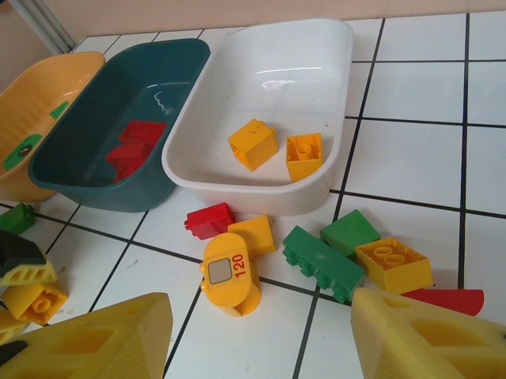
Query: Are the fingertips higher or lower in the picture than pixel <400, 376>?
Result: The fingertips are higher in the picture.
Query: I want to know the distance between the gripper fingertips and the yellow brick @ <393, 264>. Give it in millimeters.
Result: The yellow brick @ <393, 264> sits 150 millimeters from the gripper's fingertips.
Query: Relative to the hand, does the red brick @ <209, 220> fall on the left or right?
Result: The lateral correction needed for the red brick @ <209, 220> is to the left.
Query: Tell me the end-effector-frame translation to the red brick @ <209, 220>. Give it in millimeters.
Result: Using the gripper's own axes, the move from the fingertips to the red brick @ <209, 220> is 41 millimeters to the left, 75 millimeters down and 171 millimeters forward.
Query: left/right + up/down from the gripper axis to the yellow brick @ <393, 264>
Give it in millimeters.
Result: To line the gripper up with the yellow brick @ <393, 264> in its own frame, it should move 93 millimeters to the right and 65 millimeters down.
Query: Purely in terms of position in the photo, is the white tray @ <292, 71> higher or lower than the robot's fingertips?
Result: The white tray @ <292, 71> is higher in the photo.
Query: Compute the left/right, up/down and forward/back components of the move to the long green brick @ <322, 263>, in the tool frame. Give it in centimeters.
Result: Measured from the fingertips in gripper coordinates, the long green brick @ <322, 263> lies 5.0 centimeters to the right, 7.8 centimeters down and 11.7 centimeters forward.
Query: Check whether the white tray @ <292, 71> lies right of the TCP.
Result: yes
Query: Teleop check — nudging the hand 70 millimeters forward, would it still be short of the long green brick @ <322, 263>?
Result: yes
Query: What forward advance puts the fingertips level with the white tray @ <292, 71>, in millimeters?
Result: Depth-wise, along the approach, the white tray @ <292, 71> lies in front of the fingers by 366 millimeters.
